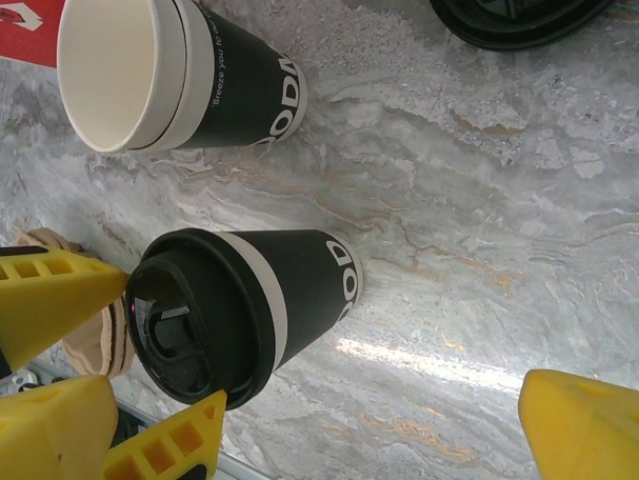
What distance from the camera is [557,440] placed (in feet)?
0.27

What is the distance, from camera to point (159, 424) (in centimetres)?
13.9

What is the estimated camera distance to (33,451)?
6.8cm

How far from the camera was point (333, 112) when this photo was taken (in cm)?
27.1

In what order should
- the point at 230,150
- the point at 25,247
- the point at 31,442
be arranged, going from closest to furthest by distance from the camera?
the point at 31,442 → the point at 25,247 → the point at 230,150

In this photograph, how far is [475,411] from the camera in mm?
240

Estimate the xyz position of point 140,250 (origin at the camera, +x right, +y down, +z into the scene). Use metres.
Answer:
(-0.184, 0.010, 0.419)

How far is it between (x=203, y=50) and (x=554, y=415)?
193 millimetres

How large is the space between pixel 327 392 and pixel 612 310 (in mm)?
187

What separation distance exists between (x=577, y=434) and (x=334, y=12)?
263 millimetres

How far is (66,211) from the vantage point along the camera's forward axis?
0.50 m

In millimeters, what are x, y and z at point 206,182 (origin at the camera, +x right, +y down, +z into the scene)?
(-96, -49, 349)

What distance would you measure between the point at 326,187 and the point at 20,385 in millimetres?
612

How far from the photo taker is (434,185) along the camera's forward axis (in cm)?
23.8

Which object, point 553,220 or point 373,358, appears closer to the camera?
point 553,220

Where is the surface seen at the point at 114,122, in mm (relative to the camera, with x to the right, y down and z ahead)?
(-104, -59, 204)

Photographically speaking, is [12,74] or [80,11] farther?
[12,74]

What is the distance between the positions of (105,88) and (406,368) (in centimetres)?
23.9

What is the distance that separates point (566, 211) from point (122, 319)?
1.148 ft

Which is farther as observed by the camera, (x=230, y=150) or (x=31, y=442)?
(x=230, y=150)

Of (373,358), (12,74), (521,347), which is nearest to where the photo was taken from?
(521,347)

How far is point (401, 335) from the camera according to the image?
26.2 cm

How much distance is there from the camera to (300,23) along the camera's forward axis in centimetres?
27.7
